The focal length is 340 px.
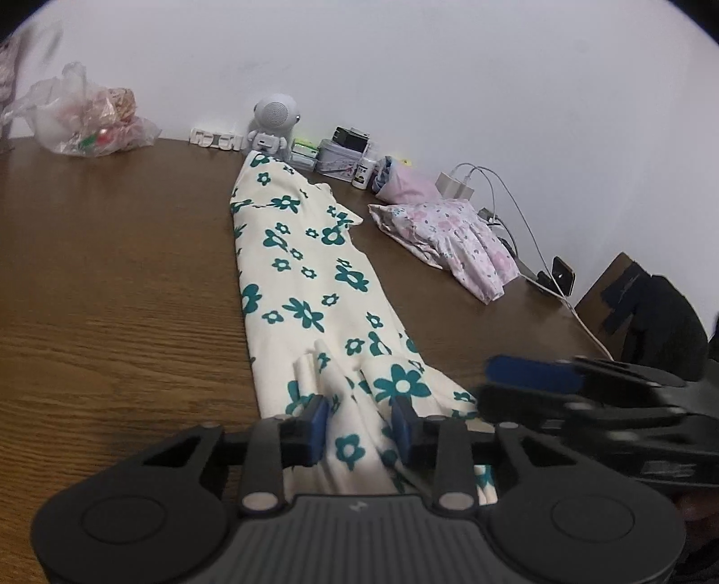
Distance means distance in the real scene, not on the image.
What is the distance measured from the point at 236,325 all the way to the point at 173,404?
0.075 m

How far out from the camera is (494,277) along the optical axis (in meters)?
0.411

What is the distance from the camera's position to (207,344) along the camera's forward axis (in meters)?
0.188

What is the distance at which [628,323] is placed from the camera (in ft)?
2.347

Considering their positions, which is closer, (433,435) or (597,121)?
(433,435)

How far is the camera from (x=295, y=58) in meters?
0.466

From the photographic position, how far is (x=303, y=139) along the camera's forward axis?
58.4 centimetres

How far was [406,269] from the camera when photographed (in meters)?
0.384

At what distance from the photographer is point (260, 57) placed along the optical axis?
0.446 metres

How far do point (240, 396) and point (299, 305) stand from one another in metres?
0.077

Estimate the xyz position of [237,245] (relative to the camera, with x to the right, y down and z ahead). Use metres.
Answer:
(-0.103, -0.067, 0.264)

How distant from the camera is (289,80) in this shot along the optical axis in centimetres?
49.4

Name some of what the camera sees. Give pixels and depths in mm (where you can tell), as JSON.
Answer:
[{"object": "pink floral garment", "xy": [449, 242], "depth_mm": 411}, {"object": "plastic bag", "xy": [86, 117]}, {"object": "small white robot-shaped speaker", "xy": [274, 126], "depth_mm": 498}, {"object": "little bottle", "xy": [362, 173], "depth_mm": 573}]

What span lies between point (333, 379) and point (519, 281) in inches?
19.26

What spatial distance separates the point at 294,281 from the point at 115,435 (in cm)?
15.8

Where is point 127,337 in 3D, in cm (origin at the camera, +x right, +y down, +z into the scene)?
(-13.8, 0.7, 16.5)

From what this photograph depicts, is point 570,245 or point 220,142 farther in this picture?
point 570,245

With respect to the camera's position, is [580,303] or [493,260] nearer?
[493,260]
